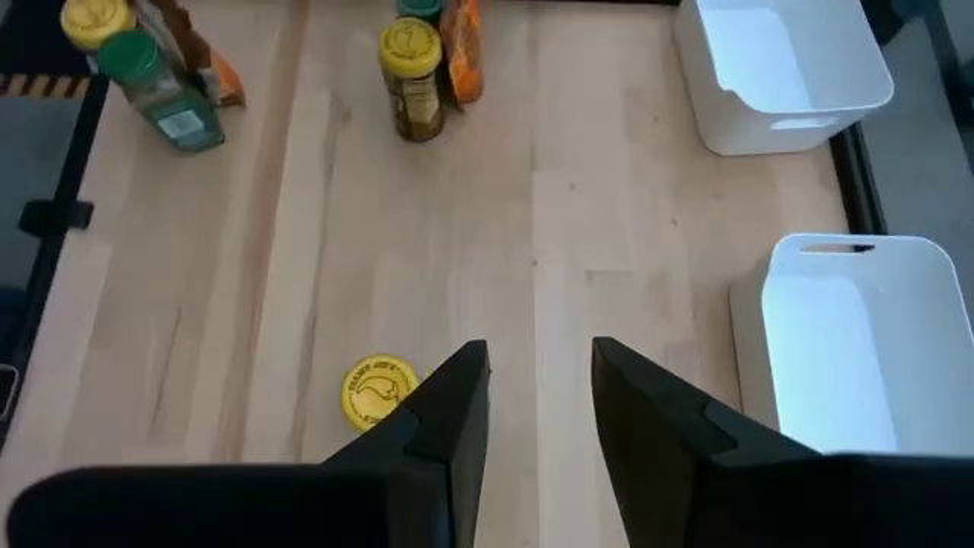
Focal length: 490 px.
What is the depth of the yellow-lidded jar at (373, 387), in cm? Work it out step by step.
Physical size ≈ 4.8 cm
Edges: (344, 414), (404, 360)
Size in pixels = √((404 − 344)² + (414 − 360)²) = 81 px
Depth = focal length × physical size / size in pixels = 490 × 4.8 / 81 = 29.0 cm
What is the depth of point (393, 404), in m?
0.300
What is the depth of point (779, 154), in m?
0.485
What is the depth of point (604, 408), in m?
0.093
